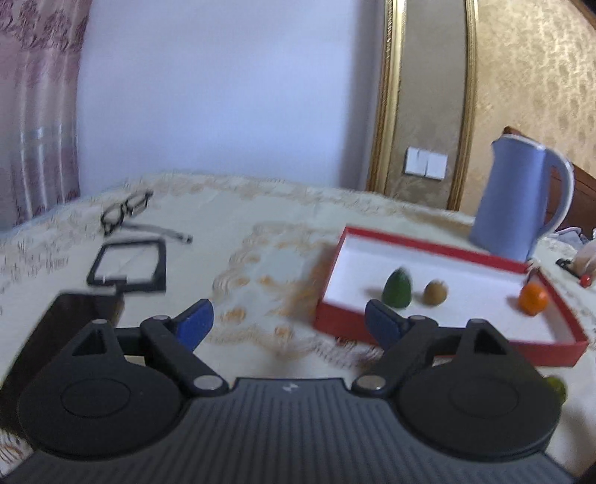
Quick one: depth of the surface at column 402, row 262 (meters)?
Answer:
0.352 m
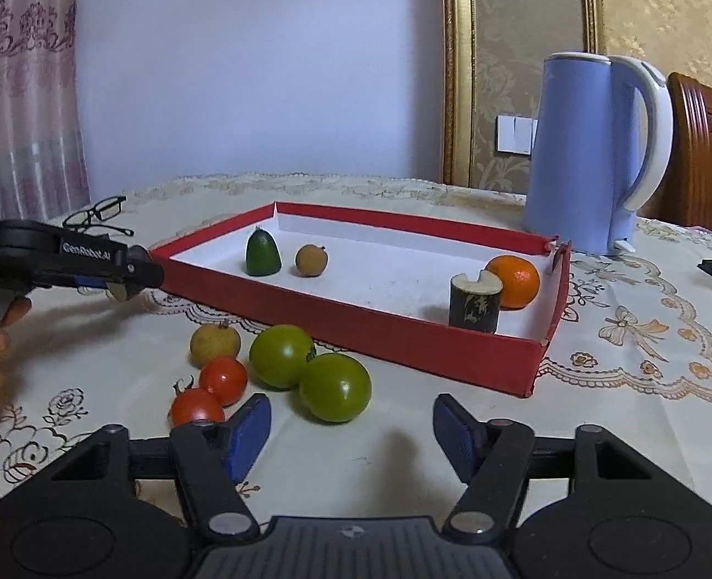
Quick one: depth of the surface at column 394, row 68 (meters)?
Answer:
0.957 m
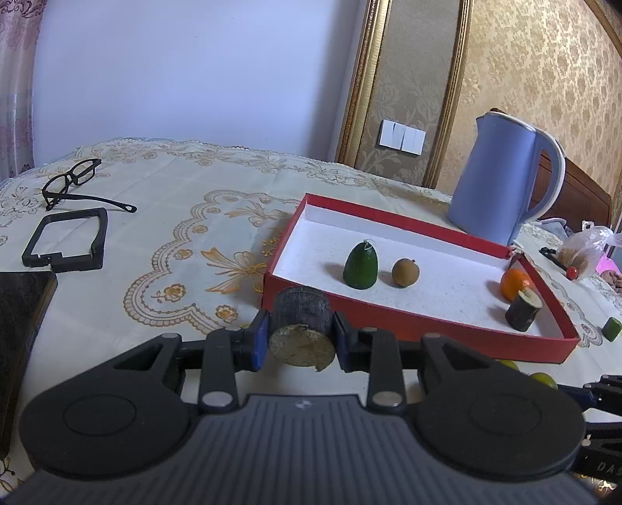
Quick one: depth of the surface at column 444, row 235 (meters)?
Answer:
0.344 m
